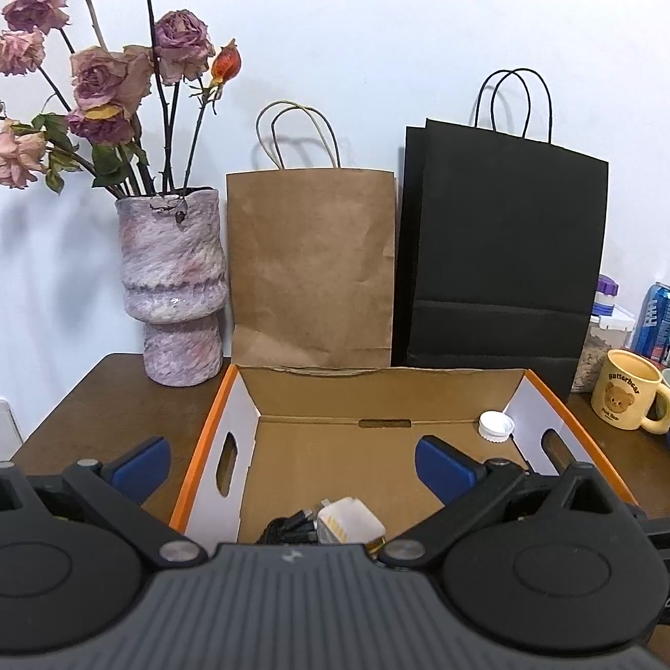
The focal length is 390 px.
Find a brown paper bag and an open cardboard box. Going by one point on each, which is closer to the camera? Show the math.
Brown paper bag: pixel (311, 268), depth ~ 45.1 cm
Open cardboard box: pixel (347, 383), depth ~ 39.6 cm
Comparison: 39.6 < 45.1
Answer: open cardboard box
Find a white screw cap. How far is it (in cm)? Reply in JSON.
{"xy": [496, 426], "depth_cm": 37.5}
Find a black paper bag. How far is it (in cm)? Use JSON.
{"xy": [496, 258], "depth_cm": 38.3}
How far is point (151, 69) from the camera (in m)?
0.266
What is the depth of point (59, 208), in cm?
50.6
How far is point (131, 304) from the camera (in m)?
0.430
